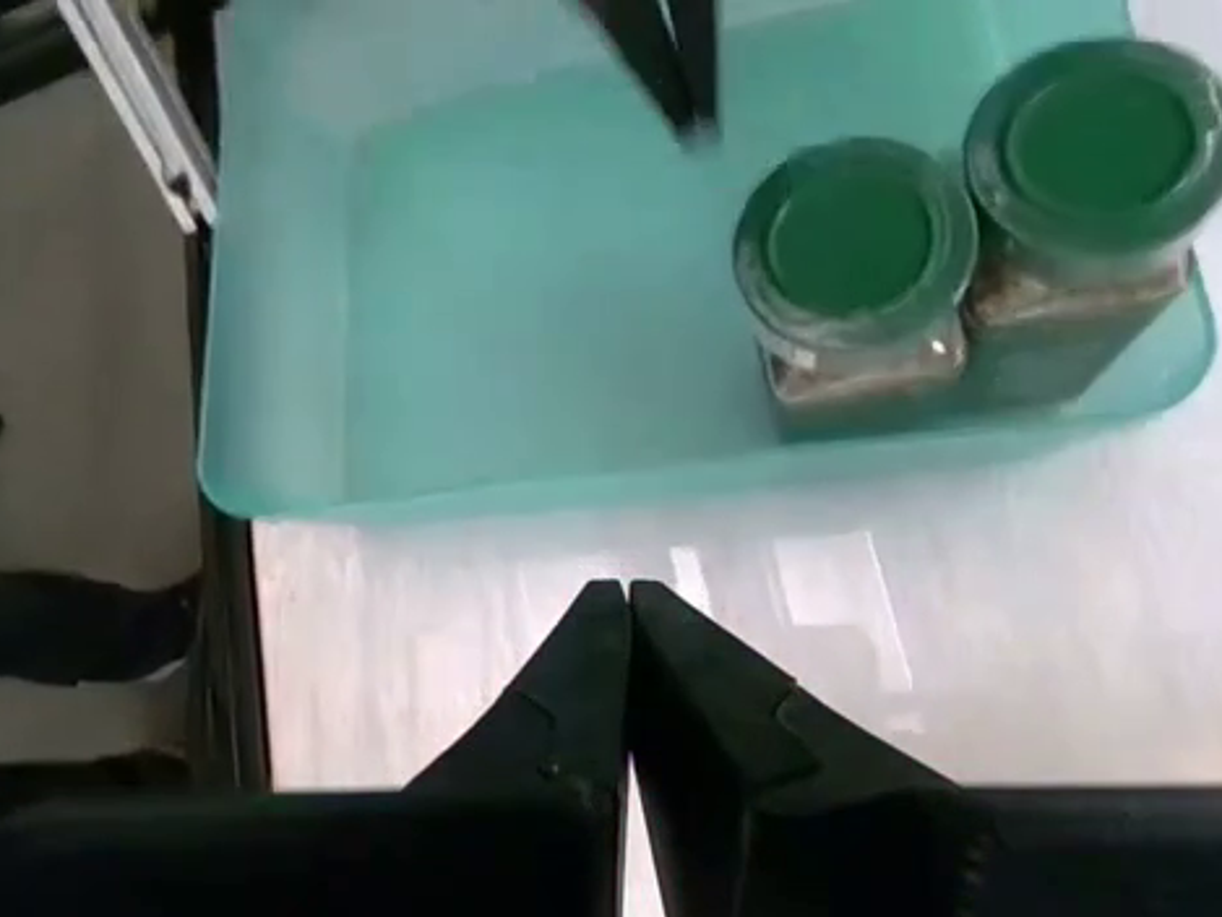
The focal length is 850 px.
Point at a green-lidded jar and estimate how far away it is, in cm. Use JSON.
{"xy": [858, 222], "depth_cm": 17.0}
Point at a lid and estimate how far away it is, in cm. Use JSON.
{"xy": [1106, 128], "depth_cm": 15.3}
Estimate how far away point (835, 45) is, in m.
0.292
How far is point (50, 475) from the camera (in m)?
1.393
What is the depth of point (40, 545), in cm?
136.6
